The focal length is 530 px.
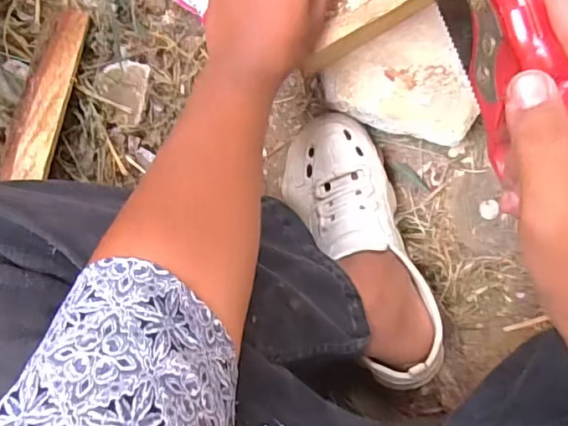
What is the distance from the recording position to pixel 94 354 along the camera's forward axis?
207 mm

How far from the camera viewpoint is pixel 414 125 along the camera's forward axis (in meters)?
0.52

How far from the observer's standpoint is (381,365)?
48.9cm

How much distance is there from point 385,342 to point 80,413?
326 mm

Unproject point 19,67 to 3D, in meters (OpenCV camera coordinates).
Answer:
(-0.301, -0.165, 0.591)

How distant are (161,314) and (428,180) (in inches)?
16.62

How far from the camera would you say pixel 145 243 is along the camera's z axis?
25.5 cm

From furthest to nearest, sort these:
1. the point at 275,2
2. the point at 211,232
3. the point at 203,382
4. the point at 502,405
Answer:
the point at 275,2 > the point at 502,405 > the point at 211,232 > the point at 203,382

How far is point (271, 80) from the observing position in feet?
1.29

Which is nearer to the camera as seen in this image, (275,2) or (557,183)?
(557,183)

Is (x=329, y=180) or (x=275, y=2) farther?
(x=329, y=180)

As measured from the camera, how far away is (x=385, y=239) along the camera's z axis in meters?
0.49

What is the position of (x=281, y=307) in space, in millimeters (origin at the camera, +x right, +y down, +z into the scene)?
(-3, 72, 399)

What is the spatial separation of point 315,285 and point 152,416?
24.2cm

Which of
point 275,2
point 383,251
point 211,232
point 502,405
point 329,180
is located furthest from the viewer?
point 329,180

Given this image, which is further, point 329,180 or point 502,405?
point 329,180

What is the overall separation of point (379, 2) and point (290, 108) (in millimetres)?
169

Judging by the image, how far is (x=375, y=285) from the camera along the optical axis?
1.536ft

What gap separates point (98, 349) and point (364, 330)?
0.28 m

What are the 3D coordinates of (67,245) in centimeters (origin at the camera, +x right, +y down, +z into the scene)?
(-12.4, 1.9, 29.3)

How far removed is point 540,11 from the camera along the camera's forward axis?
25.6 centimetres

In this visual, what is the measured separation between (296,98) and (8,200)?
0.36m

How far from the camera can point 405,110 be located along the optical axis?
19.91 inches
